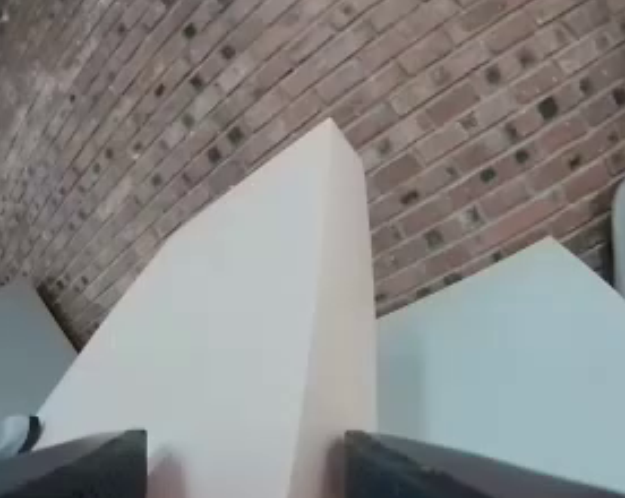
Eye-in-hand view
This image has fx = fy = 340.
Find the distance between point column 365, row 84 and the camera. Give it in cm.

About 73.2 cm.

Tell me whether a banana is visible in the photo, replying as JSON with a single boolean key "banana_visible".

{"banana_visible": false}

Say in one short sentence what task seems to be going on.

The gripper seems to be holding or reaching for a large pale, flat-sided object.

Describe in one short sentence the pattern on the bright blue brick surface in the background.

The brick surface isn't bright blue; it is reddish-brown, with rows of bricks and scattered dark squarish spots.

What's the distance from my viewpoint to point column 164, row 80, in cm?

About 81.7 cm.

